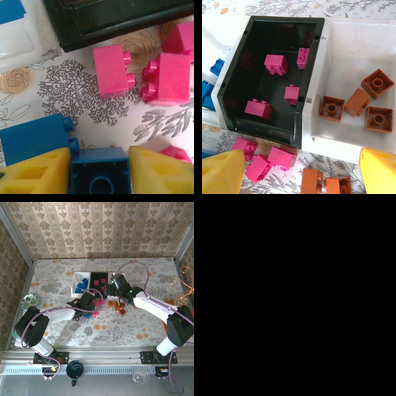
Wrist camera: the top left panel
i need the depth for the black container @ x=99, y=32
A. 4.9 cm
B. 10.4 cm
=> B
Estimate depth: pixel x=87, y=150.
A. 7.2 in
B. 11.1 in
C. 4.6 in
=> C
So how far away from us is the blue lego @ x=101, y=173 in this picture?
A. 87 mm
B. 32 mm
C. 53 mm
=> A
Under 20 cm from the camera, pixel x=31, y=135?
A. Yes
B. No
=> A
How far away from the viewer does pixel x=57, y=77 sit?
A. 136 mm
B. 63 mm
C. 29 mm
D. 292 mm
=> A
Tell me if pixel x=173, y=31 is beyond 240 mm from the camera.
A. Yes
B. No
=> B
